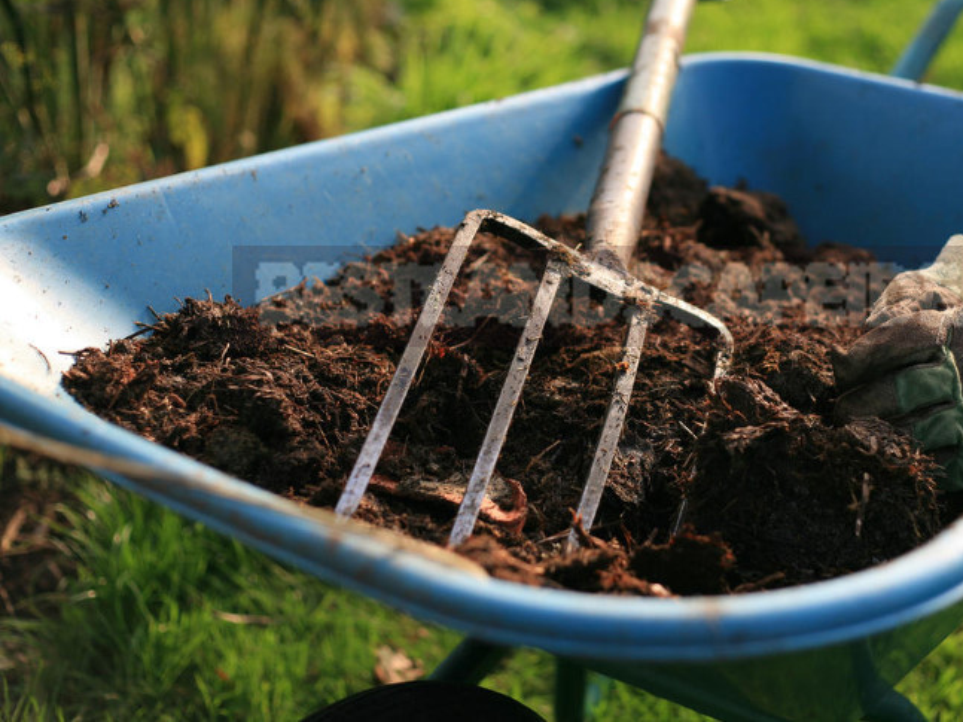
Operator: Report the depth value at the fork tine @ (408, 366). Answer in mm.
Robot: 853 millimeters.
